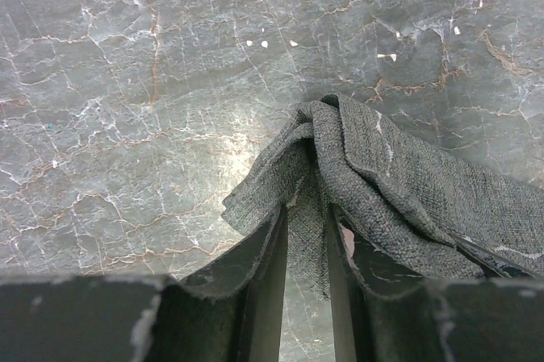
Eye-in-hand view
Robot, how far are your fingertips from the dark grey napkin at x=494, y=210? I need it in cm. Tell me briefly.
Close to 9.1 centimetres.

